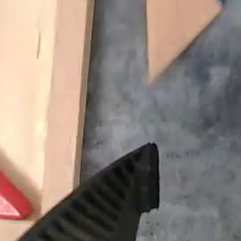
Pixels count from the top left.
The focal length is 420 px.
Tell me how far it is between the tan triangle @ (172, 7) and point (68, 184).
1: 38 mm 2: 67 mm
2
Estimate how far from the lens point (81, 7) is.
1: 28 mm 2: 48 mm 3: 80 mm 4: 135 mm
4
Estimate depth: point (164, 177).
1: 258 mm 2: 150 mm
2
